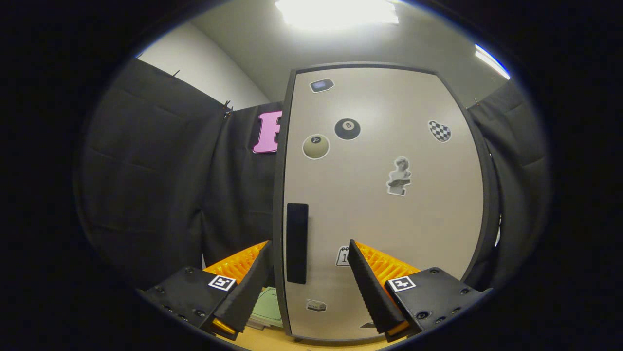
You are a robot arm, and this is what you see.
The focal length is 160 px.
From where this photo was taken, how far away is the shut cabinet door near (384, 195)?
19.8 cm.
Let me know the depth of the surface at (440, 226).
The camera is 16.3 cm from the surface at (440, 226).
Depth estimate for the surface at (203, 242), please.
Close to 69.1 cm.
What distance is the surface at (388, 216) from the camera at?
19.1 cm, roughly.
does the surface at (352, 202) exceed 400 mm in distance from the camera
no
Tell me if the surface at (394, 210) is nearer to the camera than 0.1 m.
no
